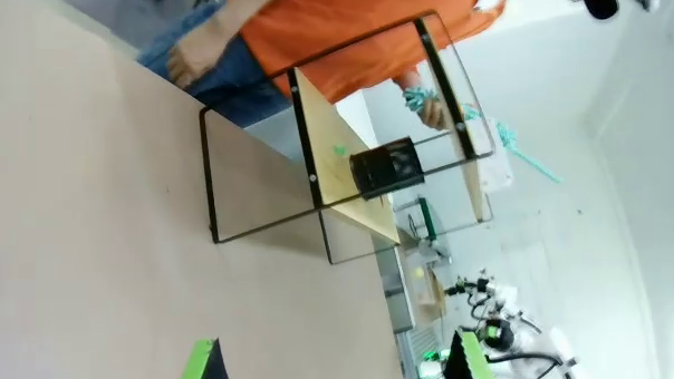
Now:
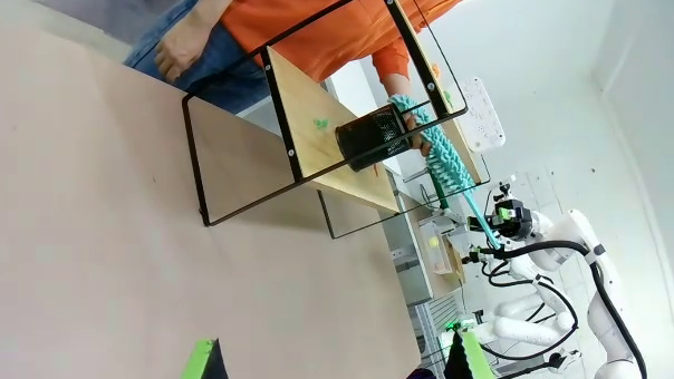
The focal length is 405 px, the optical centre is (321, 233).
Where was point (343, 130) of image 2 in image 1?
[357, 159]
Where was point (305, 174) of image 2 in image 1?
[325, 201]
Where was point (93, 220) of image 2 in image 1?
[105, 227]
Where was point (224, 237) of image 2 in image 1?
[231, 255]
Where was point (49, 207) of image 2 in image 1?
[62, 209]
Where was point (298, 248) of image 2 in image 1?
[299, 271]
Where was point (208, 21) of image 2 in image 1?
[228, 31]
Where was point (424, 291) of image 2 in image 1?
[406, 319]
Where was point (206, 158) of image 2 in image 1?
[218, 173]
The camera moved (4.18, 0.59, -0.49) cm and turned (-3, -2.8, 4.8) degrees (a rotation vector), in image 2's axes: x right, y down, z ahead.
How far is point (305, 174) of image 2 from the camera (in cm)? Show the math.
Match in image 1: (325, 201)
Lens distortion: small
With the camera's turn undone = (325, 201) rotated by (3, 2.8, -4.8) degrees = (341, 178)
Disparity in x = 341 - 305 = 36 px
Pixels from centre = 341 - 321 = 20 px
Depth = (focal length · move right - pixels from centre · move ahead) / disparity = (405 · 4.18 - 20 · (-0.49)) / 36 = (1692.9 - (-9.8)) / 36 = 1702.7 / 36 = 47.3 cm
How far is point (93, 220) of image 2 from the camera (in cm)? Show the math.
Match in image 1: (105, 227)
Lens distortion: too large to triangulate
Depth by eye ≈ 37.1 cm
